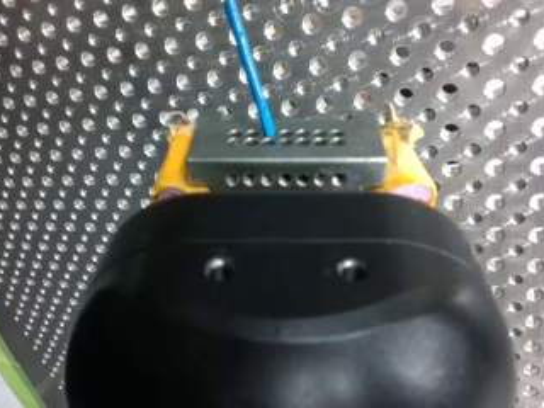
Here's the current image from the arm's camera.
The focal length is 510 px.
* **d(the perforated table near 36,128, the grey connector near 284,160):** 0.287m
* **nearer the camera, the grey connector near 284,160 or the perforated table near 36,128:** the grey connector
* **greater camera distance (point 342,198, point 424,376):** point 342,198
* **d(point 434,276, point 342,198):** 0.024m
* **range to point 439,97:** 0.245m
